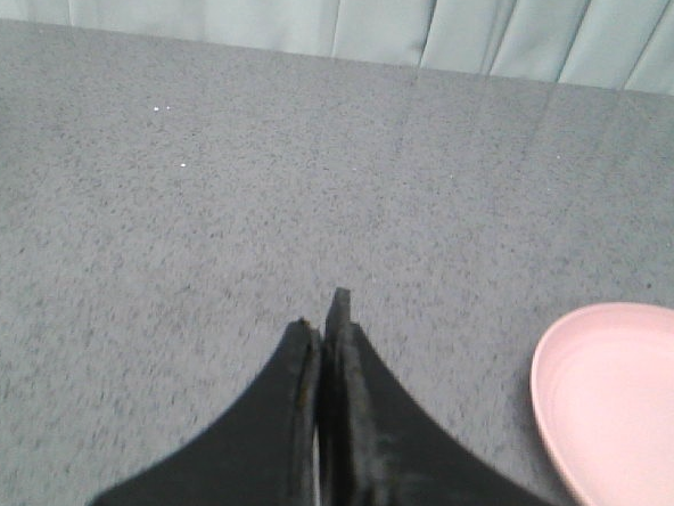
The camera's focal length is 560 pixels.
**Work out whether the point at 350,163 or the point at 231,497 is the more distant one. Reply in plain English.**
Of the point at 350,163 and the point at 231,497, the one farther from the camera is the point at 350,163.

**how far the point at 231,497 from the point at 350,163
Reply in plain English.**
Measured in 3D, the distance from the point at 231,497 to the point at 350,163 is 478 millimeters.

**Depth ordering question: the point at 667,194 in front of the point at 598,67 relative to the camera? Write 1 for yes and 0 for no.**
1

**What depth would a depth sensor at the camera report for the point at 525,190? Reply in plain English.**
From the lens, the point at 525,190 is about 529 millimeters away.

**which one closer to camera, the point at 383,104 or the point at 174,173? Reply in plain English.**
Comparing the point at 383,104 and the point at 174,173, the smaller distance from the camera belongs to the point at 174,173.

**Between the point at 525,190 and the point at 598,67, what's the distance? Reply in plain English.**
Going straight from the point at 525,190 to the point at 598,67 covers 333 millimeters.

